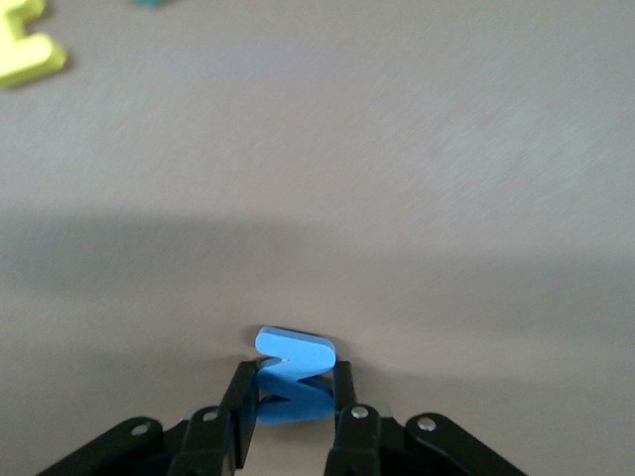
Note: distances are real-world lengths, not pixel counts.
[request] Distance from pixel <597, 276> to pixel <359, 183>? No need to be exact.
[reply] around 11cm
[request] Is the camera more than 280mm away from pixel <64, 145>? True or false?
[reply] false
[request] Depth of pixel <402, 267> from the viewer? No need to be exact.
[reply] around 16cm
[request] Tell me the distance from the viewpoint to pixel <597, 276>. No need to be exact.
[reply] around 16cm
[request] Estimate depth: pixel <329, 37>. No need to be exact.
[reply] around 15cm
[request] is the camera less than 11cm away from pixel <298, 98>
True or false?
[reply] false
